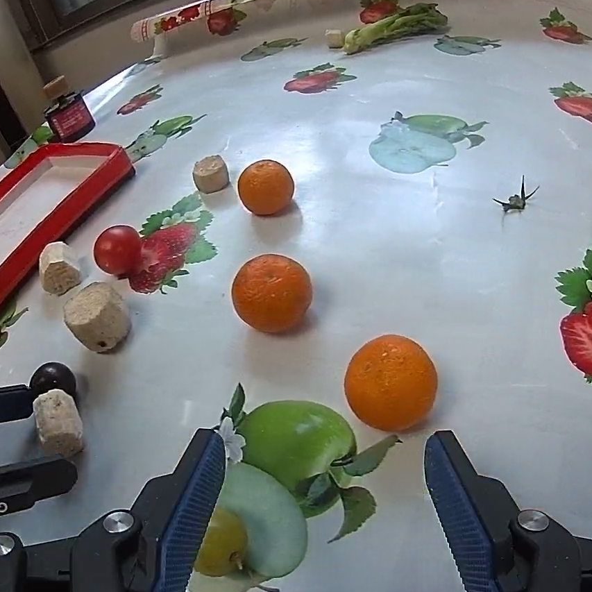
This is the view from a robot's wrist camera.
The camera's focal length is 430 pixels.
Give me the width of the orange at (391, 381), please. Report lengths in cm.
=> About 3 cm
Tell me which of the orange at (391, 381) and the small red jar at (68, 117) sits nearer to the lens.
=> The orange
Work out which of the leafy vegetable at (395, 23) and the small green fruit at (221, 544) is closer to the camera.
=> The small green fruit
